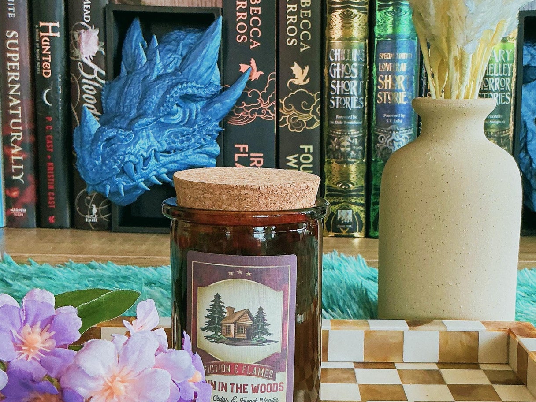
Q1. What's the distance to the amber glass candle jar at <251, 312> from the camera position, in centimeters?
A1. About 61.1 centimeters.

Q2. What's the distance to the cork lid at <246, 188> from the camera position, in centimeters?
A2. About 60.3 centimeters.

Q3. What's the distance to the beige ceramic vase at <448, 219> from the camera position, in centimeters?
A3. About 78.0 centimeters.

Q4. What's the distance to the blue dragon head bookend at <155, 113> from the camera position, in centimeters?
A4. About 107.2 centimeters.

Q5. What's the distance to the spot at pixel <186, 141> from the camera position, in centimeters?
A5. About 107.3 centimeters.

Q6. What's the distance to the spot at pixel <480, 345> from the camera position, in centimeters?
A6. About 73.3 centimeters.

